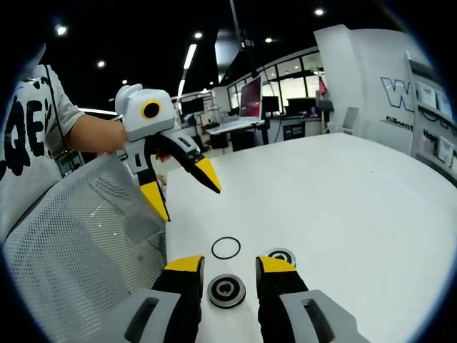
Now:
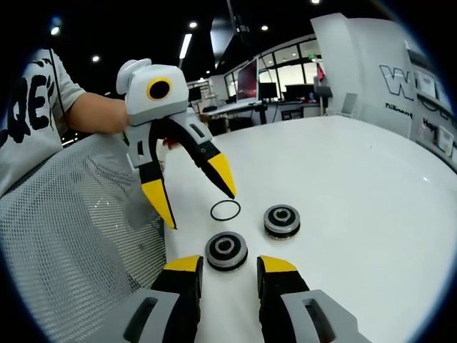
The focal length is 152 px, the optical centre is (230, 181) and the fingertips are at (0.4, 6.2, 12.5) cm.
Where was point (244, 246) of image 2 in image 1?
[243, 288]
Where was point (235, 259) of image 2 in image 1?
[234, 300]
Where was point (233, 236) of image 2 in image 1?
[233, 280]
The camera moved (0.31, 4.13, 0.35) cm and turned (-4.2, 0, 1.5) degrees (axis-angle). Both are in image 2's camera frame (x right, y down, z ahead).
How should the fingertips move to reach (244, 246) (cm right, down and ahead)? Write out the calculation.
Same point in image 1: (243, 288)
Lens distortion: too large to triangulate
Depth ≈ 13.5 cm
Right of the camera ≈ 1.4 cm
Down from the camera ≈ 6.3 cm
From the fingertips = (right, down, depth) − fingertips = (1.4, 6.3, 13.5) − (0.4, 6.2, 12.5) = (1.0, 0.1, 1.0) cm
Between the fingers? maybe
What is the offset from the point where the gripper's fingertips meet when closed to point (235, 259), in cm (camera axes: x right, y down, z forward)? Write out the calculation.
Same point in image 1: (234, 300)
Lens distortion: too large to triangulate
Depth ≈ 12.4 cm
Right of the camera ≈ 0.4 cm
Down from the camera ≈ 7.1 cm
From the fingertips = (right, down, depth) − fingertips = (0.4, 7.1, 12.4) − (0.4, 6.2, 12.5) = (0.0, 0.9, -0.1) cm
Between the fingers? yes
